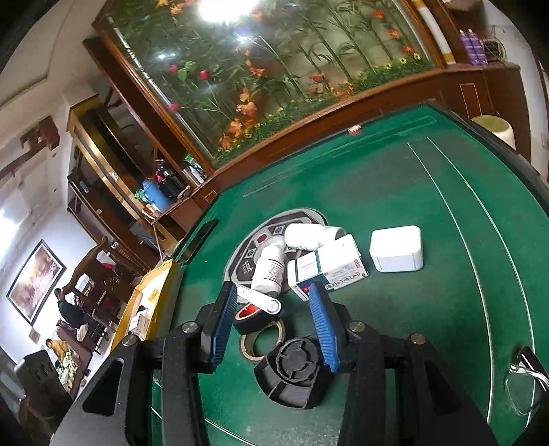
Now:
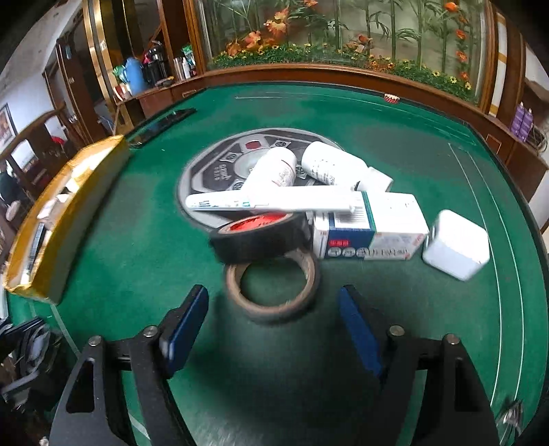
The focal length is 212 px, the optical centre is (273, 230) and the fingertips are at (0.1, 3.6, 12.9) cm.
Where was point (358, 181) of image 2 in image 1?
[318, 242]
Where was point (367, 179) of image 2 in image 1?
[323, 237]
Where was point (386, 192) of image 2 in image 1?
[334, 240]
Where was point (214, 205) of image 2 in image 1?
[239, 299]
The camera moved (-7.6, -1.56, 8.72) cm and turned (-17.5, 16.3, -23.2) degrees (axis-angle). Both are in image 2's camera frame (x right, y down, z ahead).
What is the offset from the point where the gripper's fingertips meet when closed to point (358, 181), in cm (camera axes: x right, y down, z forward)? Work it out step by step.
Match in image 1: (318, 242)
Lens distortion: small
Without the rotation = (318, 242) rotated by (17.5, -16.3, 23.2) degrees = (263, 183)
Shift in x = 263 - 358 = -95 px
Pixels from centre = 263 - 273 = -10 px
Depth = (focal length * move right - pixels from centre * move ahead) / shift = (212 * (-7.6) - (-10) * 8.72) / (-95) = (-1611.2 - (-87.2)) / (-95) = -1524 / (-95) = 16.0 cm
Right of the camera ≈ 6.9 cm
Down from the camera ≈ -4.1 cm
Offset = (right, down, depth) - fingertips = (6.9, -4.1, 16.0) - (0.1, 3.6, 12.9) = (6.8, -7.7, 3.1) cm
Between the fingers? no
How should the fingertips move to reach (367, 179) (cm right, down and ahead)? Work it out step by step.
Match in image 1: (323, 237)
Lens distortion: too large to triangulate
Depth by eye ≈ 14.9 cm
Right of the camera ≈ 7.3 cm
Down from the camera ≈ -4.0 cm
Offset = (right, down, depth) - fingertips = (7.3, -4.0, 14.9) - (0.1, 3.6, 12.9) = (7.2, -7.6, 2.0) cm
Between the fingers? no
